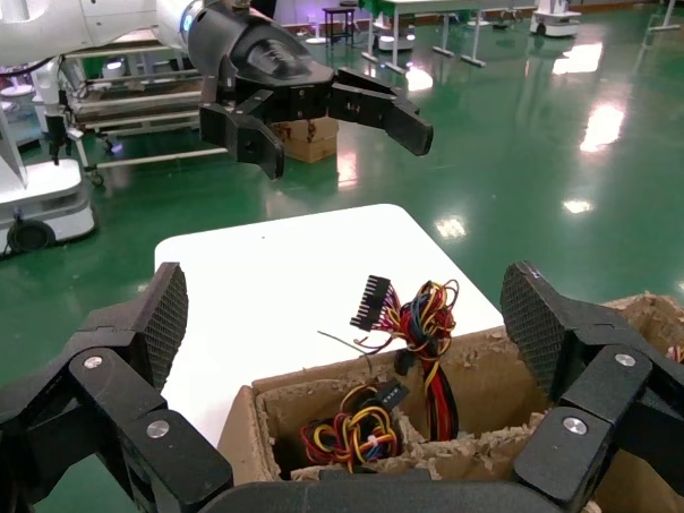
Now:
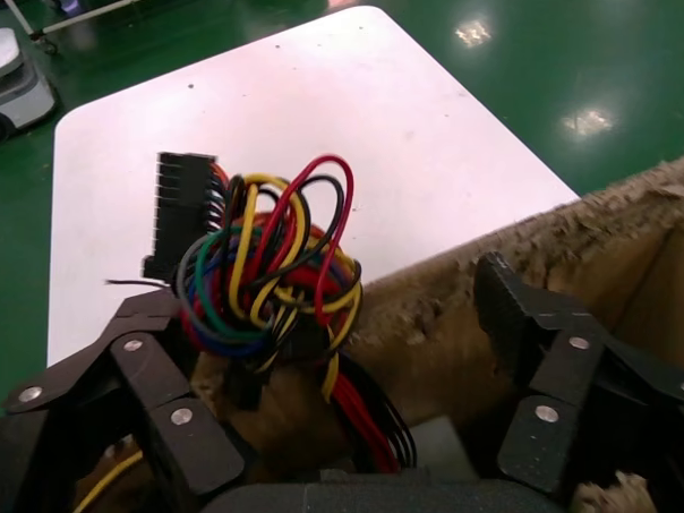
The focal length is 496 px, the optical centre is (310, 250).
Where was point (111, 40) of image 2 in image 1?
[145, 182]
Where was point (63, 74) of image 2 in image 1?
[102, 202]
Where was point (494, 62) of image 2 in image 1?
[472, 256]
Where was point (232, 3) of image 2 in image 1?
[259, 174]
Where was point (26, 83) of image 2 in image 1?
[78, 205]
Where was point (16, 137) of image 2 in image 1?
[53, 247]
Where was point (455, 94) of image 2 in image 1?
[454, 274]
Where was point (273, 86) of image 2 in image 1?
[325, 247]
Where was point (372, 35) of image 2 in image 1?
[396, 225]
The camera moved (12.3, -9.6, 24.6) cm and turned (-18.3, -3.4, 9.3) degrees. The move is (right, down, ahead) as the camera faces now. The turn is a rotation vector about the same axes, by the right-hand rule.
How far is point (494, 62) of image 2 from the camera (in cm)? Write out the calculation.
Same point in image 1: (472, 256)
Lens distortion: small
Without the rotation = (472, 256) rotated by (18.3, 3.4, -9.3) degrees = (501, 60)
Disparity in x = 501 - 494 = 7 px, too small to triangulate
Depth ~ 188.6 cm
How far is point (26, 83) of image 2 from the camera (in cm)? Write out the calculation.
Same point in image 1: (78, 205)
Lens distortion: small
Without the rotation = (78, 205) rotated by (18.3, 3.4, -9.3) degrees = (81, 78)
Disparity in x = 81 - 26 = 55 px
Pixels from centre = 81 - 310 = -229 px
Depth = (focal length * move right - pixels from centre * move ahead) / disparity = (496 * 12.3 - (-229) * 24.6) / 55 = (6100.8 - (-5633.4)) / 55 = 11734.2 / 55 = 213.3 cm
